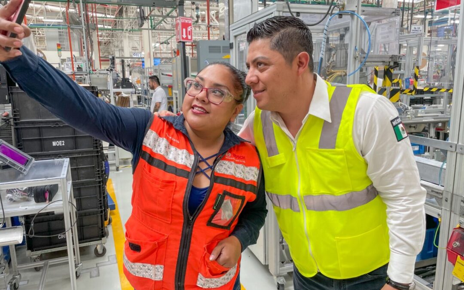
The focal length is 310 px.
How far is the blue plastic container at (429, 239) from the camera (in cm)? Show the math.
Edges: (436, 217), (425, 259)
True size ≈ 38.8 cm
Size in pixels = √((436 − 425)² + (259 − 217)²) = 43 px
Distance = focal length × true size / size in pixels = 310 × 38.8 / 43 = 279.7 cm
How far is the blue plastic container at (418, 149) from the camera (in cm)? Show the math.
Edges: (411, 146), (425, 146)
True size ≈ 16.3 cm
Size in pixels = 425 − 411 = 14 px
Distance = focal length × true size / size in pixels = 310 × 16.3 / 14 = 360.9 cm
